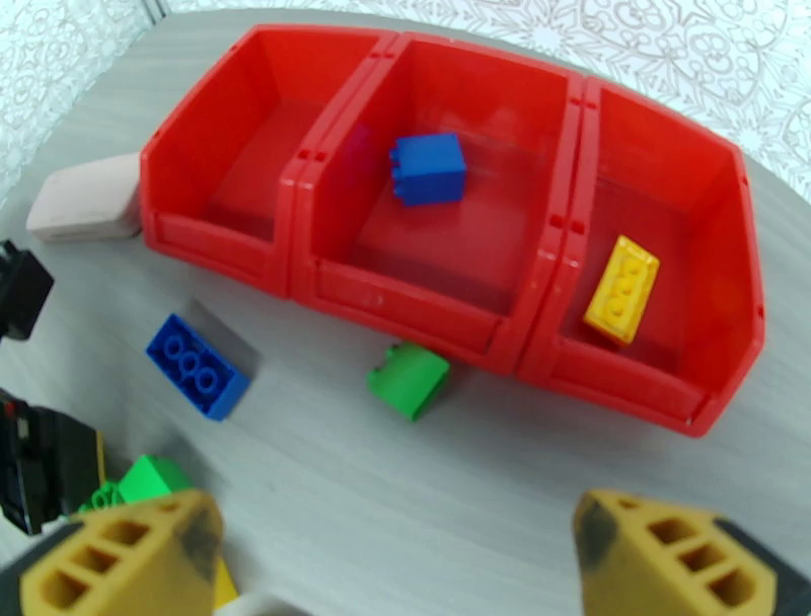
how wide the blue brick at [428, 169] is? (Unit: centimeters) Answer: Looks like 4 cm.
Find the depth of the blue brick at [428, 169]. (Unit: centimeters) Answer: 24 cm from the camera.
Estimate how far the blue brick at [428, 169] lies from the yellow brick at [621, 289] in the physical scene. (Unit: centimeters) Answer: That's roughly 13 cm.
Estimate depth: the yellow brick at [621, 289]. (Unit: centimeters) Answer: It's 23 cm away.
